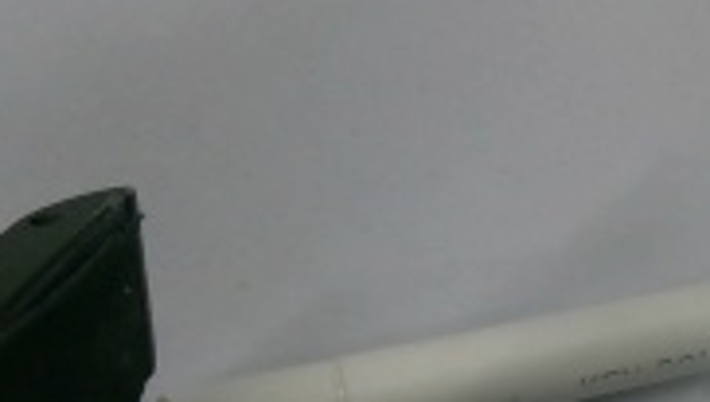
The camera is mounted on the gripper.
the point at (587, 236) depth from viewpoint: 137mm
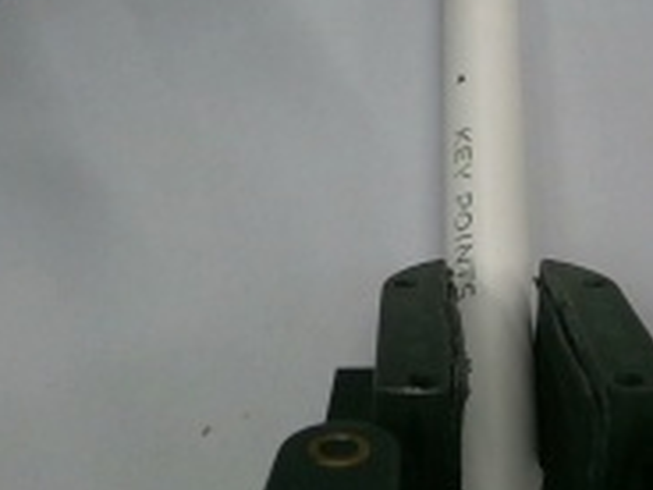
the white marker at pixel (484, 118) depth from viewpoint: 119mm
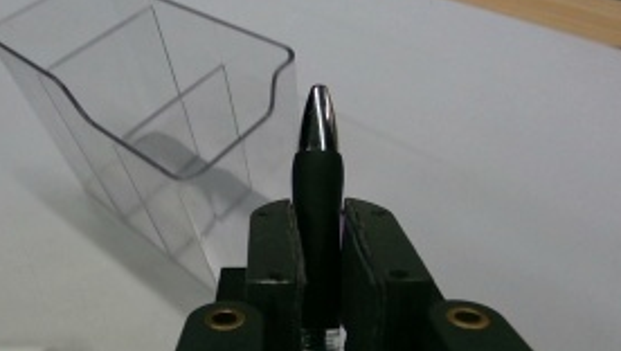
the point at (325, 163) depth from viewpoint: 91mm
